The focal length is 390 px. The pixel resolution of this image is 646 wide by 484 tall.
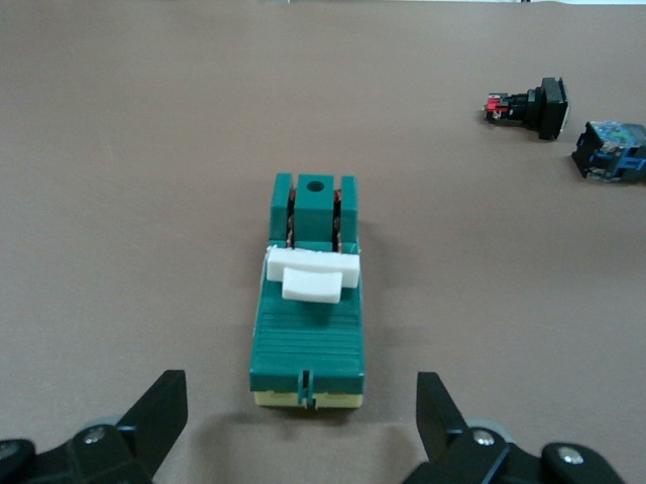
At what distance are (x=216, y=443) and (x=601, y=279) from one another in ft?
0.713

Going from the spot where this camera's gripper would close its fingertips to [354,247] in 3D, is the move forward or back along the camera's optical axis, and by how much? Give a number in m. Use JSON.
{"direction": "forward", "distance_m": 0.021}

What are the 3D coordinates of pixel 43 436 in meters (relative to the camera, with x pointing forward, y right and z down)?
(0.151, -0.110, 0.074)

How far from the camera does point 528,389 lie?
0.563 feet

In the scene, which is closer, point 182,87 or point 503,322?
point 503,322

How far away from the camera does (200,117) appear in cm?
33.2

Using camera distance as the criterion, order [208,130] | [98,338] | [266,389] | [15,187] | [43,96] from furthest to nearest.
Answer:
1. [43,96]
2. [208,130]
3. [15,187]
4. [98,338]
5. [266,389]

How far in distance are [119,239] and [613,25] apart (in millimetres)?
699

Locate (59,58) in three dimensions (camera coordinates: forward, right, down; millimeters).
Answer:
(409, -282, -198)

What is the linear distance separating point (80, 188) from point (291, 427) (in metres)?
0.215

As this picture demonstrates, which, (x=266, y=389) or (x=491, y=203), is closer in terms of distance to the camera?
(x=266, y=389)

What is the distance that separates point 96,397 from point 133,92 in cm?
29.9

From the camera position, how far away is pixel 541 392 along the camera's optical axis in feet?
0.560

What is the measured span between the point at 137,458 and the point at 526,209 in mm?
255

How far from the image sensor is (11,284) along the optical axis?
0.663 feet

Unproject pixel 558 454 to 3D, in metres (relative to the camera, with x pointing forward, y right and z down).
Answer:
(0.096, 0.057, 0.051)

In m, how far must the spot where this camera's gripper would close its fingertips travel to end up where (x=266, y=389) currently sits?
0.022

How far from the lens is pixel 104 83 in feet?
1.223

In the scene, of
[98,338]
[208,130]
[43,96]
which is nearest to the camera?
[98,338]

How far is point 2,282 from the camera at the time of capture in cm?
20.3

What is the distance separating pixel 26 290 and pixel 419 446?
0.671 ft

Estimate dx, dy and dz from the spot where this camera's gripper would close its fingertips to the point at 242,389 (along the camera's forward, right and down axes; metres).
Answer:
(0.003, -0.026, -0.001)

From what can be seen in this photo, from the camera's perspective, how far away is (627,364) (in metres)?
0.182

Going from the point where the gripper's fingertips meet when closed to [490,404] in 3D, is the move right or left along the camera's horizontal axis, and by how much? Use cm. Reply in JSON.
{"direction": "right", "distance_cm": 8.0}

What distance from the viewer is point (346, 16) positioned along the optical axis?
1.798ft

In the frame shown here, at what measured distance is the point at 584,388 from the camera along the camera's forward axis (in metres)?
0.173
